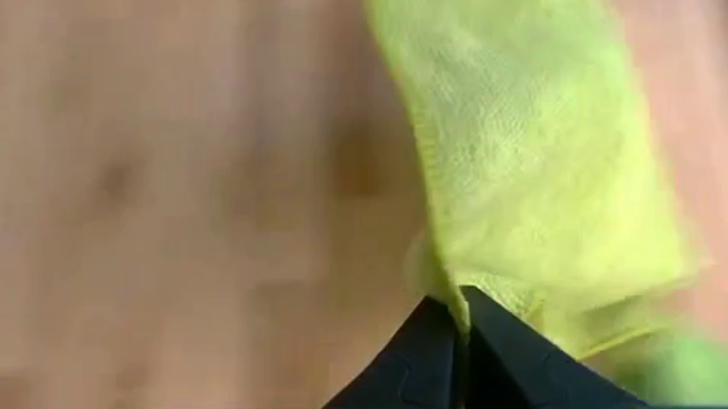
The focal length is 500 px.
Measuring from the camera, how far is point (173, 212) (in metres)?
0.288

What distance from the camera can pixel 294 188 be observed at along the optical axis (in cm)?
30.1

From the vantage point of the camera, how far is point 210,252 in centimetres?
28.4

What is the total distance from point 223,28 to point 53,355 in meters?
0.210

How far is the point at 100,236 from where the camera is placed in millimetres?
279

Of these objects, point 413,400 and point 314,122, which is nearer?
point 413,400

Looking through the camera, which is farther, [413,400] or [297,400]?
[297,400]

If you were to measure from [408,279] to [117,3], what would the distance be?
245 mm

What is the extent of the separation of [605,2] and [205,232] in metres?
0.340

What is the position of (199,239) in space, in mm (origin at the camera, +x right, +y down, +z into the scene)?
(-91, 19, 285)

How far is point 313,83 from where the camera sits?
32.4 centimetres

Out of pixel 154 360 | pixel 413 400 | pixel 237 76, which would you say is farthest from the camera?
pixel 237 76

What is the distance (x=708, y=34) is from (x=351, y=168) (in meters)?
0.319

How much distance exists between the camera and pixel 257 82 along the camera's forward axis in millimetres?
319

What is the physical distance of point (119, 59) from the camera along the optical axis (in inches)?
12.27

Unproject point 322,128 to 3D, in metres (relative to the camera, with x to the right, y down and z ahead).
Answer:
(-0.025, -0.047, 0.316)

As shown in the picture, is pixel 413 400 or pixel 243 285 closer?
pixel 413 400

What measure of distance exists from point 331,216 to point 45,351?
16.0 cm

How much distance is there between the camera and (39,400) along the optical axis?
251mm

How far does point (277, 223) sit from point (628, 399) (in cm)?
25.0

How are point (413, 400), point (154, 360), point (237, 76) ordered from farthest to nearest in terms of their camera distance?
point (237, 76) → point (154, 360) → point (413, 400)

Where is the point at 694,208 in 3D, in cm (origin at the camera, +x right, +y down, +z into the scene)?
(23.4, 0.2, 33.5)

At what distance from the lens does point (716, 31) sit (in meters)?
0.389
